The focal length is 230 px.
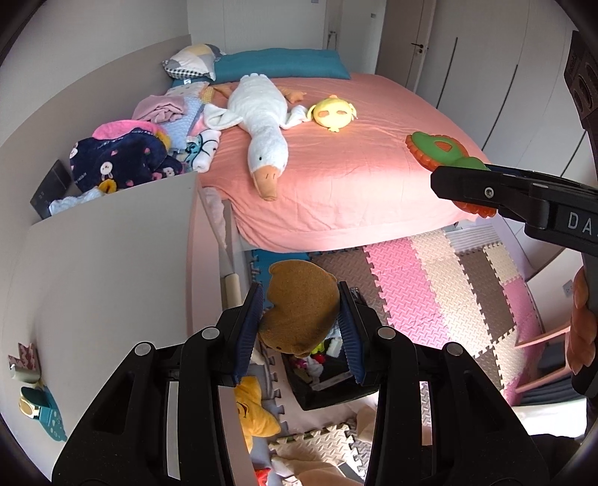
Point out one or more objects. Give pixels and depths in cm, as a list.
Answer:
- brown plush toy [299, 303]: 9.6 cm
- black bin [329, 393]: 67.6 cm

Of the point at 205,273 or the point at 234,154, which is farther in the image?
the point at 234,154

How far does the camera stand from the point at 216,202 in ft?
2.143

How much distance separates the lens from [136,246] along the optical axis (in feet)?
0.779

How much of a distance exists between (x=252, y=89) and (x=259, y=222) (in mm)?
612

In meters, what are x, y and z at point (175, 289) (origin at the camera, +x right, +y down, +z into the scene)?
(-0.130, 0.053, 0.212)

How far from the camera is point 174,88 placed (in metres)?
1.142

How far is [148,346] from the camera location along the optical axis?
0.206 ft

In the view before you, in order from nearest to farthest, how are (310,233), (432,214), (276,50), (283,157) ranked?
(283,157), (310,233), (432,214), (276,50)

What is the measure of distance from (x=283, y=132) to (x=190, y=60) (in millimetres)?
1096

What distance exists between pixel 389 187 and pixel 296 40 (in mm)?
2479

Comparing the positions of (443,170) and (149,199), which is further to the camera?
(149,199)

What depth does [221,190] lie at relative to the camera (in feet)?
2.331

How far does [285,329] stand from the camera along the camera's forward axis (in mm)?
93

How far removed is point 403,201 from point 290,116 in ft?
2.051

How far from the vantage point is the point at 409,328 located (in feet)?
2.921

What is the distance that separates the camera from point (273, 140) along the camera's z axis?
70.4 cm

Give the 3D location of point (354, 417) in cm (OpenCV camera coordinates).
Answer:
(21.3, 69.8, 68.0)
